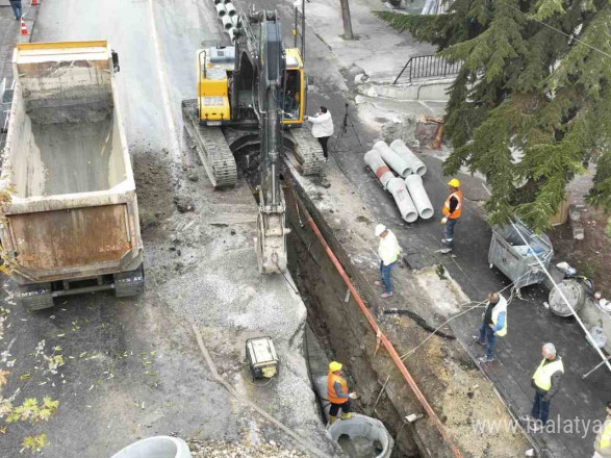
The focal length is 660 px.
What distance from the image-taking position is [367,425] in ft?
36.3

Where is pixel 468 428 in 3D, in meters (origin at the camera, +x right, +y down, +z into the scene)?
(2.57, 3.13, 10.51)

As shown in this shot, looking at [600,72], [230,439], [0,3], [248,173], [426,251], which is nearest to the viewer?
[230,439]

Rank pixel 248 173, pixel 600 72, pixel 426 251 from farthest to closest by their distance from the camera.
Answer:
pixel 248 173 > pixel 426 251 > pixel 600 72

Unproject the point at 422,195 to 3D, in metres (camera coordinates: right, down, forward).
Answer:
(2.62, -0.76, 15.01)

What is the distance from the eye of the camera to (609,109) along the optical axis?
443 inches

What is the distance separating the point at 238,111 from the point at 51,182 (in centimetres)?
469

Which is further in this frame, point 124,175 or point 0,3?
point 0,3

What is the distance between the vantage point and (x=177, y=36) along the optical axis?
75.1ft

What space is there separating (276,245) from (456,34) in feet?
21.3

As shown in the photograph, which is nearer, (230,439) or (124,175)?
(230,439)

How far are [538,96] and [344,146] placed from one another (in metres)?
6.28

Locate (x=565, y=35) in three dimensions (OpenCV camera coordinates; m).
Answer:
(4.87, -3.62, 12.56)

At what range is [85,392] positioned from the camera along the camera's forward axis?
1005 cm

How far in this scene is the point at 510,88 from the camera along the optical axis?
13.3 meters

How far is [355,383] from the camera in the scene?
1300cm

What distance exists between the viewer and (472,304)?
41.7 feet

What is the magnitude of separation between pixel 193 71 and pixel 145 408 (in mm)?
13450

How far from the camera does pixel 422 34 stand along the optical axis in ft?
51.0

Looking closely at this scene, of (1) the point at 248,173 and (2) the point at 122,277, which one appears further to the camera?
(1) the point at 248,173

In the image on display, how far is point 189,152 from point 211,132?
1137 millimetres

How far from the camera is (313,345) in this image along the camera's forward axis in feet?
46.5

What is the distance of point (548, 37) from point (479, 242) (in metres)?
4.36
